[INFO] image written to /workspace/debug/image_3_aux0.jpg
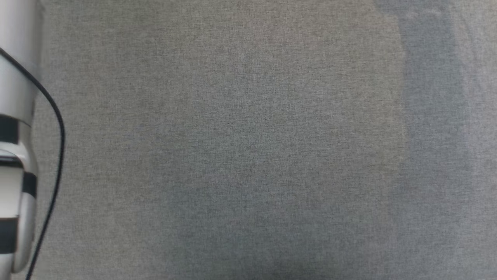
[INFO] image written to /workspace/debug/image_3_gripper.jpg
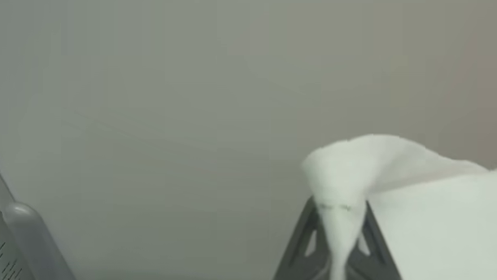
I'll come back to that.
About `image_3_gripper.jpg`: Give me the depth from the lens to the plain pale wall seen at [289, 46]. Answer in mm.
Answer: 296 mm
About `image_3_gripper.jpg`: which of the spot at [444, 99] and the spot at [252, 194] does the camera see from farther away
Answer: the spot at [252, 194]
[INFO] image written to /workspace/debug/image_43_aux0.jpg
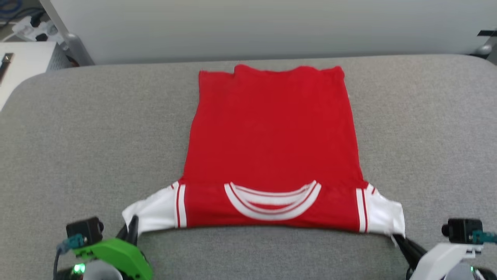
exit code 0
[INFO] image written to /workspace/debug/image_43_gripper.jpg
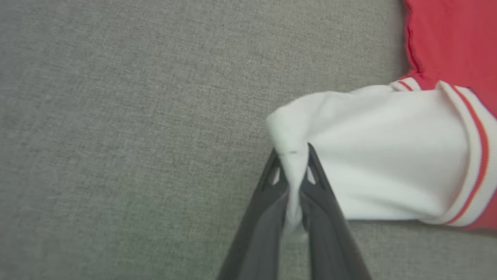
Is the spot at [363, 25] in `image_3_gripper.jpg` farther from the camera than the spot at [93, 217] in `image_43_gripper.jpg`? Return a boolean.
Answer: true
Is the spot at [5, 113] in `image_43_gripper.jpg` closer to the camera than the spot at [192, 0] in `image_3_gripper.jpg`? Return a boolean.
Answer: true
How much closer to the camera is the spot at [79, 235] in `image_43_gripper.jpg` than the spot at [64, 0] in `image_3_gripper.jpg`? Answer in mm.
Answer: 209 mm
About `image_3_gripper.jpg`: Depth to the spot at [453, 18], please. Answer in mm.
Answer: 251 mm
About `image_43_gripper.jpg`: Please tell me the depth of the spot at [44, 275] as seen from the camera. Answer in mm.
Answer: 113 mm
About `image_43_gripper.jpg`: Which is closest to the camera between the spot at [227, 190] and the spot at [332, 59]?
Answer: the spot at [227, 190]
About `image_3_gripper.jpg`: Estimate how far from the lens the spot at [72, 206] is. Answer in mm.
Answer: 473 mm
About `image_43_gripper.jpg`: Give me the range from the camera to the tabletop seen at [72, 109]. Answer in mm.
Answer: 139 mm
